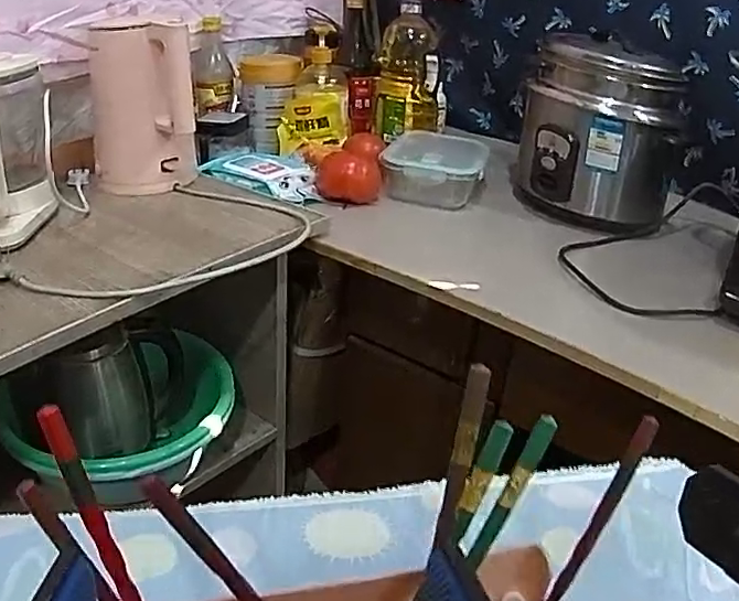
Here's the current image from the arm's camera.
Operator: How far away does the spot at [546, 128] sit from the point where this was shot? Answer in mm. Tell me briefly.
Robot: That's 934mm.
Operator: How far away does the spot at [226, 315] sit from the point where this was shot? Answer in mm. Tell me briefly.
Robot: That's 964mm.
Operator: How far away does the spot at [526, 137] sit from the point where this was shot? Answer in mm. Tell me briefly.
Robot: That's 984mm.
Operator: How far away does the spot at [0, 482] sit from the point where this was shot? Answer in mm. Tell me briefly.
Robot: That's 825mm.
Operator: How far away does the spot at [353, 146] sit from the point where this was shot? Answer in mm. Tell me briefly.
Robot: That's 1005mm.
Operator: How far away does the spot at [154, 21] sit from the point where this was shot? Answer in mm. Tell me briefly.
Robot: That's 792mm.
Operator: I need to know: is the spot at [182, 143] over 2000mm from the camera? Return a boolean.
Robot: False
